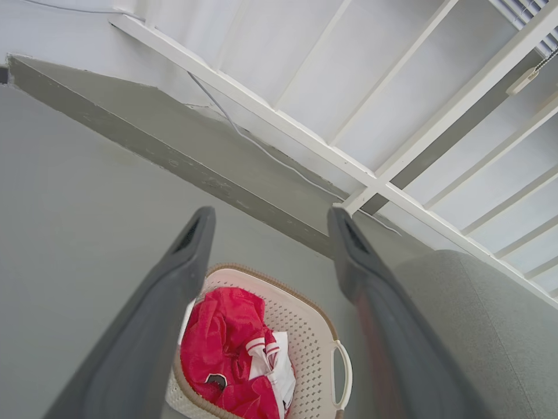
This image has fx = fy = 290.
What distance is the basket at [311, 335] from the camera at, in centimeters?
Maybe 56.1 cm.
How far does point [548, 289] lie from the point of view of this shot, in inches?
About 45.6 in.
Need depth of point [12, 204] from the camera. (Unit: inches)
It's 18.6 in away.
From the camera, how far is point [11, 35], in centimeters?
About 55.3 cm from the camera.
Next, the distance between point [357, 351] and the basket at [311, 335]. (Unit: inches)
That's roughly 9.1 in.
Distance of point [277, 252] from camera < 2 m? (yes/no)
Yes
